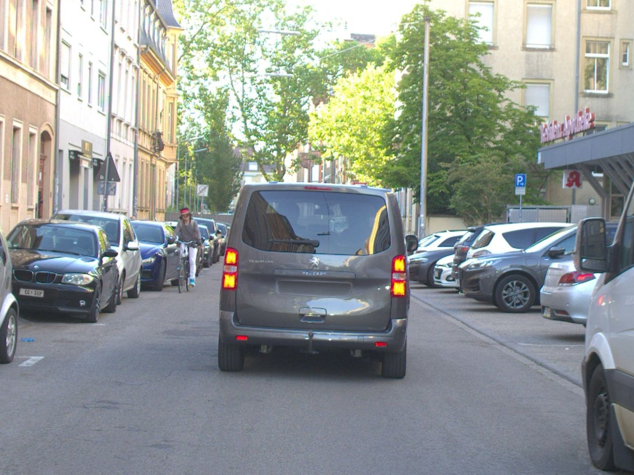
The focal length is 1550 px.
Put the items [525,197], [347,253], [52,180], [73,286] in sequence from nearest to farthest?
[347,253]
[73,286]
[52,180]
[525,197]

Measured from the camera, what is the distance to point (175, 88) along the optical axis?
78.1m

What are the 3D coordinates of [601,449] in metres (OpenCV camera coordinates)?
(1.85, 1.37, 10.12)

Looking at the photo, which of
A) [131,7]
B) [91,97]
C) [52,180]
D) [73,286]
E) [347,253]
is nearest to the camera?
[347,253]

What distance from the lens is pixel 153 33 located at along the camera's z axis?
211 ft

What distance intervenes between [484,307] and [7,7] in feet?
39.5

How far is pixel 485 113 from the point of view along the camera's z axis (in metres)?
61.5

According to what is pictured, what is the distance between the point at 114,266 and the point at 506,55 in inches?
1847

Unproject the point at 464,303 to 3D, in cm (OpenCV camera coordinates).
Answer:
(294, 130, 3090)

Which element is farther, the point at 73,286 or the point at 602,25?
the point at 602,25

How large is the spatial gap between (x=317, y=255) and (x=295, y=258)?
8.6 inches

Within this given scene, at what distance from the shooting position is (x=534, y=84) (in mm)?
61811

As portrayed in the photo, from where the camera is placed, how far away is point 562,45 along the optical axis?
221 feet

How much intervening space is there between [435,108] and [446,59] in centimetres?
193

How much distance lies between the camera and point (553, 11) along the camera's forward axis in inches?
2660

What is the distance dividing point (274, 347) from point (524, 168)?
1898 inches

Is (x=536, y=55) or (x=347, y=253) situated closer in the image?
(x=347, y=253)

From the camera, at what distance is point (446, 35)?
61662 millimetres

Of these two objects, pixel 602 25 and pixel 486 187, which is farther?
pixel 602 25

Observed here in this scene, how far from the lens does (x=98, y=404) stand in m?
12.4

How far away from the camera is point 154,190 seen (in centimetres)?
6764

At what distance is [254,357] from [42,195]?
24610 millimetres

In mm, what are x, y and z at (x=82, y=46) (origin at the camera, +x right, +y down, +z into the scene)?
(-6763, -5457, 44722)
